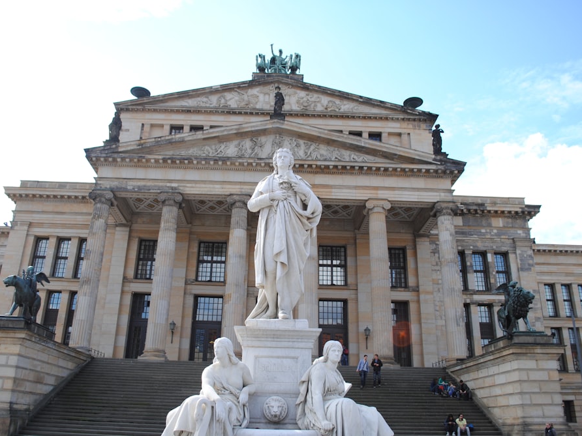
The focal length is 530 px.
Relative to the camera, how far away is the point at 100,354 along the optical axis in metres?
34.4

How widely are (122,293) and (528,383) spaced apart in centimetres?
2607

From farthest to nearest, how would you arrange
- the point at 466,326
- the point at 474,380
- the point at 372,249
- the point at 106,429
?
the point at 466,326 > the point at 372,249 > the point at 474,380 > the point at 106,429

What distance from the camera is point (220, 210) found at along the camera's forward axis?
126 ft

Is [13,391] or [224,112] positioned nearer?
[13,391]

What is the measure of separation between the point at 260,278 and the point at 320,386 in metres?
1.95

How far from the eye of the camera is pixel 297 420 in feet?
19.7

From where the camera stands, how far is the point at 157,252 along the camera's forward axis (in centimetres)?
3233

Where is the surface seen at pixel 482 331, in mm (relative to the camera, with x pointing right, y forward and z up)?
(14016, 39124, -8309)

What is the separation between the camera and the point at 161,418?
69.1ft

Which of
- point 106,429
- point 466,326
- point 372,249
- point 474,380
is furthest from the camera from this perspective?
point 466,326

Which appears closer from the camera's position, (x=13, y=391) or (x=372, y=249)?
(x=13, y=391)

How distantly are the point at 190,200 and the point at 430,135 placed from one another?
1904cm

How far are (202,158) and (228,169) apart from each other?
5.69 ft

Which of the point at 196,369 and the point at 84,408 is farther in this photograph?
the point at 196,369

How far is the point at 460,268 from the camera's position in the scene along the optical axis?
131 feet

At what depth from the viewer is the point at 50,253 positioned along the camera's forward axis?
127 feet

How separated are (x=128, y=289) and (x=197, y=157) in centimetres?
1088

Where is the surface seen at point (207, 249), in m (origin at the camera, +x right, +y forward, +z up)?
(-6.18, 38.99, -2.35)

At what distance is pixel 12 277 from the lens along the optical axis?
72.4 feet

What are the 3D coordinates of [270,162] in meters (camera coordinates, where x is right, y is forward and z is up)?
(-1.29, 33.36, 3.49)

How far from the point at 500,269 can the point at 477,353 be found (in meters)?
6.97

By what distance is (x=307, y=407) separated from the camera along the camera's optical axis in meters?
5.85
